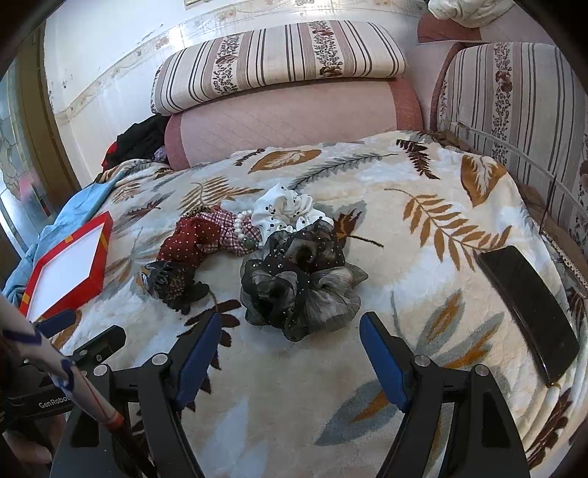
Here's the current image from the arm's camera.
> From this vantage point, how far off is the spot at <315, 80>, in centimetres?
46.6 centimetres from the camera.
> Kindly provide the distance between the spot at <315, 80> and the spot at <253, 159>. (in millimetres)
Around 285 millimetres, point to point.
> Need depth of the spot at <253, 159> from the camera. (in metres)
It's roughly 0.490 metres from the lens.
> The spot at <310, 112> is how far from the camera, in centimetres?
That's 50.9 centimetres.
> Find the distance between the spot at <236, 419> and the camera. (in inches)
I'd estimate 4.7 inches.
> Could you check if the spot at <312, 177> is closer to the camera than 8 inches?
Nope
